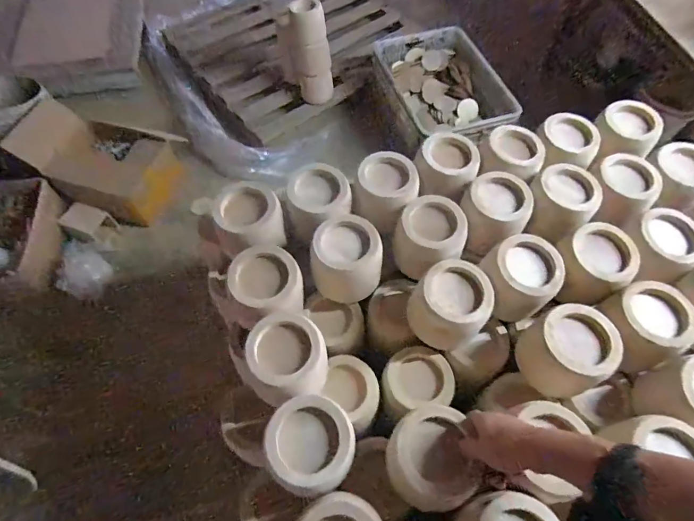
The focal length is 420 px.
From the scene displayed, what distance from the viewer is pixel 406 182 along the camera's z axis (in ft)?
2.724

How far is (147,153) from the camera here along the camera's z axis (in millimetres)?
1580

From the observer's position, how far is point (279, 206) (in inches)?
31.00

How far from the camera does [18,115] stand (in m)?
1.403

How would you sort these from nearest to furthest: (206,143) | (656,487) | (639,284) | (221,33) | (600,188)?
(656,487) < (639,284) < (600,188) < (206,143) < (221,33)

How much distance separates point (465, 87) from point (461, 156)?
0.928 m

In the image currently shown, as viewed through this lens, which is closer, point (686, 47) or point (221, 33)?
point (686, 47)

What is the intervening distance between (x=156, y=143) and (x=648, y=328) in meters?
1.618

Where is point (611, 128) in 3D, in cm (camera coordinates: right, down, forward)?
(57.2, -28.5, 90.4)

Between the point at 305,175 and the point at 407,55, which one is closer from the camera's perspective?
the point at 305,175

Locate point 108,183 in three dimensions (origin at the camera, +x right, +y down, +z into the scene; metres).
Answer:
(-0.869, -0.279, 1.524)

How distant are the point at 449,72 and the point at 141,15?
4.466ft

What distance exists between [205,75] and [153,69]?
24.5 centimetres

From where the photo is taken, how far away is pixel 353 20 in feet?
6.833

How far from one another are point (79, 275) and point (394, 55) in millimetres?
1360

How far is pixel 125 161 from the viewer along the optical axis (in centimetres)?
155.5

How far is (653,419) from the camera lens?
0.601 meters

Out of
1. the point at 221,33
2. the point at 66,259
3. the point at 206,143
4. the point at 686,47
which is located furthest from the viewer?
the point at 221,33

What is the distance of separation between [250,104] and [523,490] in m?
1.637

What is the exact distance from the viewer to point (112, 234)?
60.09 inches

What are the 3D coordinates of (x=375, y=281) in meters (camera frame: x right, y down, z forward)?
(0.054, 0.040, 0.790)

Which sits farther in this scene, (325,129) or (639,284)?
(325,129)

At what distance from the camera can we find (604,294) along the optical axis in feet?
2.437
